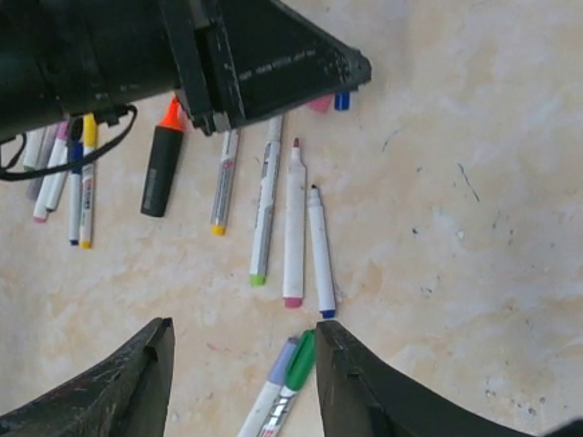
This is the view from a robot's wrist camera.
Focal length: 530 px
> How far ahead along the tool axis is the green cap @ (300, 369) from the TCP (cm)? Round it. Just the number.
7
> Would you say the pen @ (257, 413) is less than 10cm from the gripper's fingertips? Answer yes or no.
No.
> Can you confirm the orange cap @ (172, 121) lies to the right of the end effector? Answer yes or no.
No.
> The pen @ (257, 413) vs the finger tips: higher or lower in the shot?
Lower.
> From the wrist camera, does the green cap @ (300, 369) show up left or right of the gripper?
right
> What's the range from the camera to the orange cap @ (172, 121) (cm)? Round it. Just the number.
43
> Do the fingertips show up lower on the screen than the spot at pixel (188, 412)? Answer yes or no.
No.
